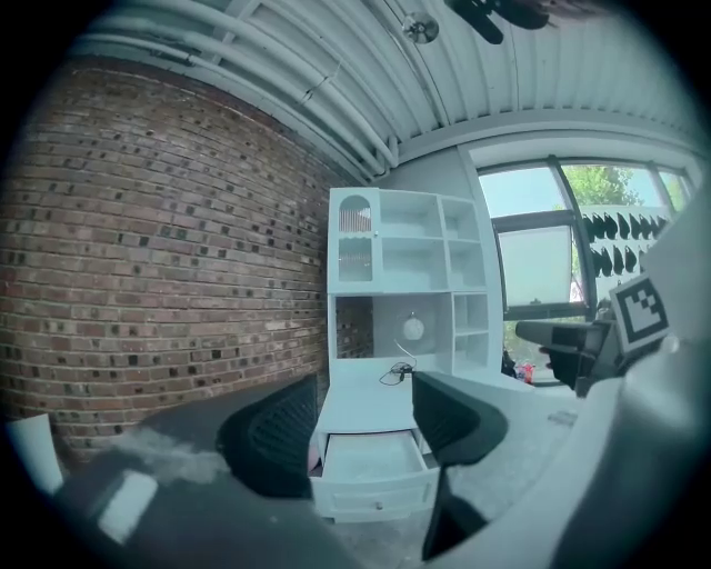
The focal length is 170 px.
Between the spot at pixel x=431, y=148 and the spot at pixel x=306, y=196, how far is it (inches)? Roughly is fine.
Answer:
around 51 in
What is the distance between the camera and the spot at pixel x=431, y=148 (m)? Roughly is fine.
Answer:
around 1.25 m
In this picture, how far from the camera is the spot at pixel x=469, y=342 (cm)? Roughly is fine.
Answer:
around 105 cm
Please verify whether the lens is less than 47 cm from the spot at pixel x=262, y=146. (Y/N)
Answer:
N
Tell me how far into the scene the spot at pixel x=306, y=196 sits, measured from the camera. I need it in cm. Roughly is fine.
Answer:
around 104 cm
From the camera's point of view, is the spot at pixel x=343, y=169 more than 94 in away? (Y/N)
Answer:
N
